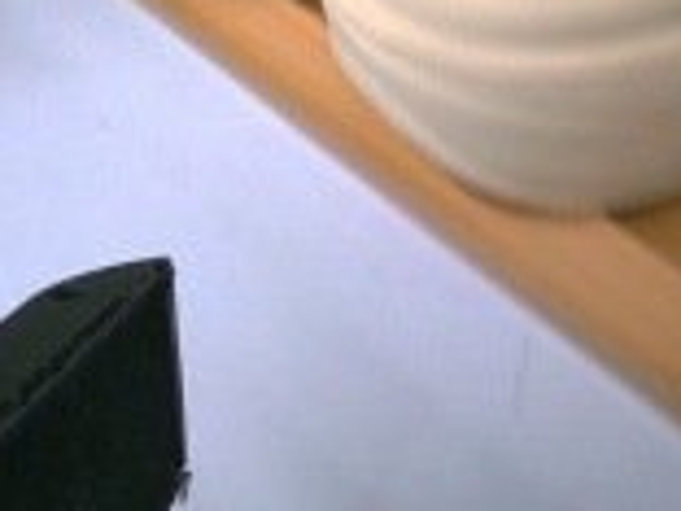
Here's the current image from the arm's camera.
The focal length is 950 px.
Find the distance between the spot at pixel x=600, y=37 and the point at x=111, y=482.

10.1 centimetres

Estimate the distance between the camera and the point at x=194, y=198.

19.7 centimetres

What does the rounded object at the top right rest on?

a light brown wooden surface

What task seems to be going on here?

It's unclear, but the gripper may be moving near a pale rounded object, and it isn't touching it in view.

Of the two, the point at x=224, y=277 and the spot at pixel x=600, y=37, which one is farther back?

The point at x=224, y=277

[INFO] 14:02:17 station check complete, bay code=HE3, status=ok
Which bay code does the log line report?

HE3

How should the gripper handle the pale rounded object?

Approach it slowly and grip it gently so it isn't knocked over or damaged.

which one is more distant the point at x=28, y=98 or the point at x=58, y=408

The point at x=28, y=98

